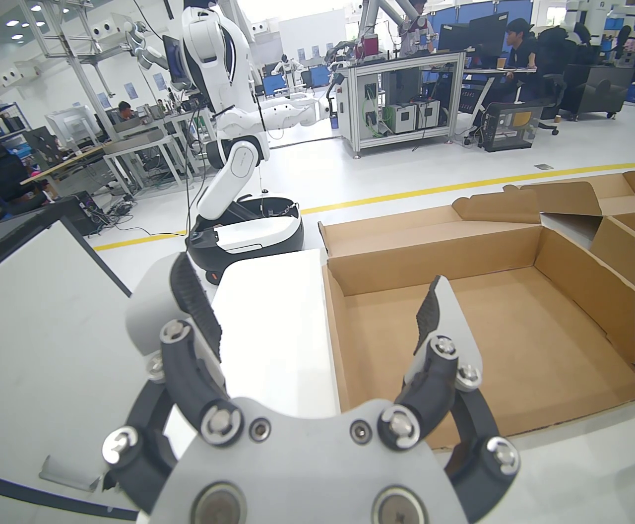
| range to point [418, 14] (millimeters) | 2237 |
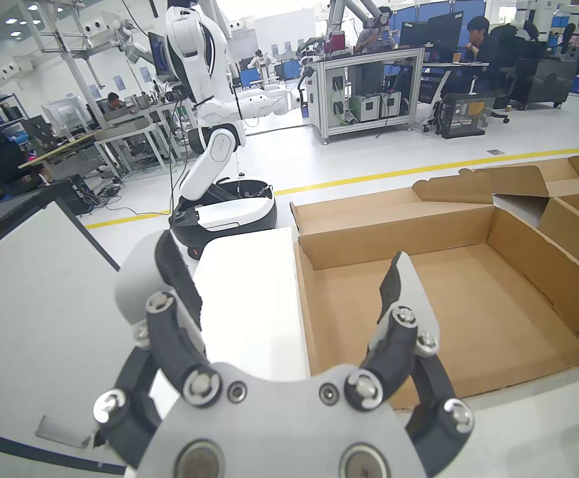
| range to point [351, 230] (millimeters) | 329 |
